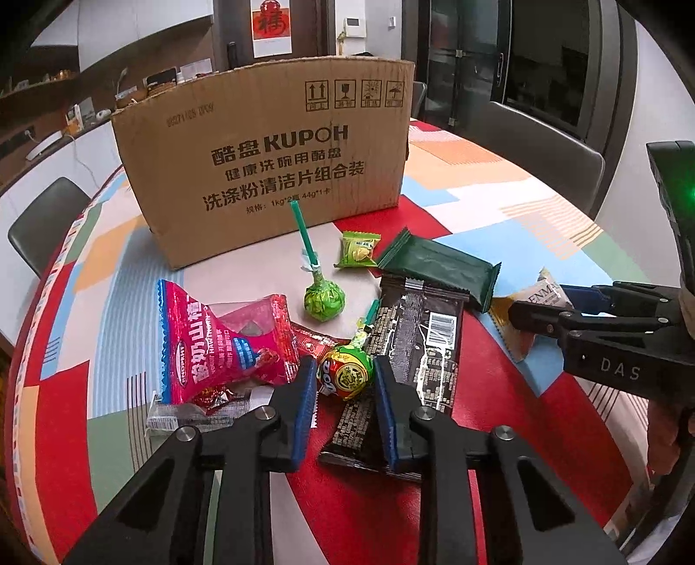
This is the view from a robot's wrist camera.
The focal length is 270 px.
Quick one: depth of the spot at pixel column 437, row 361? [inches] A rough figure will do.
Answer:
About 5 in.
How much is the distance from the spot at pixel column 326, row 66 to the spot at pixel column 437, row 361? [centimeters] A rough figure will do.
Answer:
Just about 20 cm.
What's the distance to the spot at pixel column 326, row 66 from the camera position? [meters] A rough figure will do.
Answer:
The depth is 0.13 m.
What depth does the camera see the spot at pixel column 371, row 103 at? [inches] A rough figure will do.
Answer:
Close to 6 in.
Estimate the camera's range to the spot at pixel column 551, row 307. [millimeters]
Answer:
121 mm or so.
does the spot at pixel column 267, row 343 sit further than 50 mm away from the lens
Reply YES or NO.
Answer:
YES
